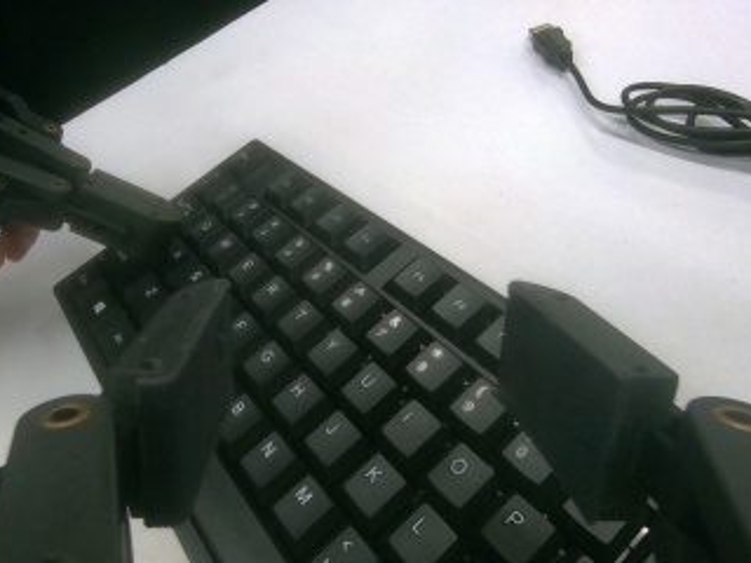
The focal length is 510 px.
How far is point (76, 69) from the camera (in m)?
0.443
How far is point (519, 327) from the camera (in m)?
0.095
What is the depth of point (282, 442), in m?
0.159
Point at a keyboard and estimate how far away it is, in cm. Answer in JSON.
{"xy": [379, 465], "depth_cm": 14.6}
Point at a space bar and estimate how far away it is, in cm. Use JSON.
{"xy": [226, 521], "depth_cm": 15.0}
